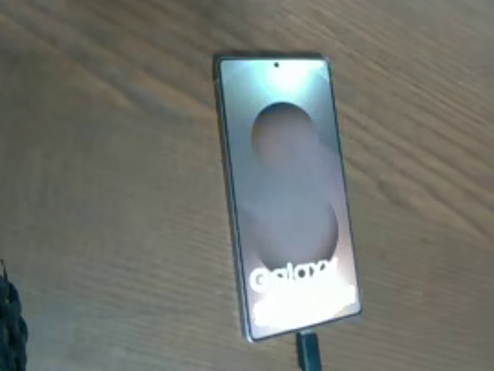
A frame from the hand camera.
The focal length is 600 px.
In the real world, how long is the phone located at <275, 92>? approx. 0.163 metres
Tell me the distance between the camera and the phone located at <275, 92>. approx. 0.360 metres
